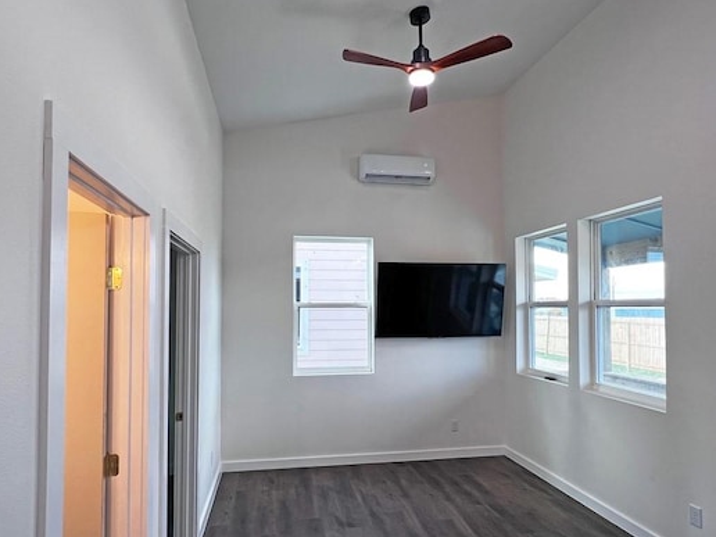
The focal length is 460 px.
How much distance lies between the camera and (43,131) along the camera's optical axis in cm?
95

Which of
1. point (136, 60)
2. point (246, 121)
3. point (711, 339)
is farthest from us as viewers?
point (246, 121)

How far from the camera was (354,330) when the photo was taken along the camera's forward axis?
459cm

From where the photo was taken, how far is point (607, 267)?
141 inches

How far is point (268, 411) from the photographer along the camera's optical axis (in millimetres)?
4299

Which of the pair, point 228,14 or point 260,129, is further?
point 260,129

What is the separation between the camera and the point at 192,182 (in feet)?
9.01

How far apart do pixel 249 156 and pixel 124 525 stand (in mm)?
3417

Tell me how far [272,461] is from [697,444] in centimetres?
328

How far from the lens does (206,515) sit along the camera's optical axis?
320 centimetres

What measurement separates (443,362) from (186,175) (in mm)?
3119

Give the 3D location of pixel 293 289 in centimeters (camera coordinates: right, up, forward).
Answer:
(-62, -20, 443)

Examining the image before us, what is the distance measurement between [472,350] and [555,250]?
1278 millimetres

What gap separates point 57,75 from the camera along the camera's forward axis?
1.02 metres

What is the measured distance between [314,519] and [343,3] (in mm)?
3390

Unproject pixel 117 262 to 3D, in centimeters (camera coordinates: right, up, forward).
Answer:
(-89, 2, 170)

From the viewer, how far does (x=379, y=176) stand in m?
4.55

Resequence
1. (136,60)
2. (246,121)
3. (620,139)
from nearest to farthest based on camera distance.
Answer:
1. (136,60)
2. (620,139)
3. (246,121)

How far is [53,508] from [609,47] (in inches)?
160

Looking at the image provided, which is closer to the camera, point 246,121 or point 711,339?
point 711,339

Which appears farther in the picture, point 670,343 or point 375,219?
point 375,219

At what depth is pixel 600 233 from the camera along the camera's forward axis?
12.0 feet

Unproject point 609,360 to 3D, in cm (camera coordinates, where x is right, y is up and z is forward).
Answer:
(190, -70, 352)
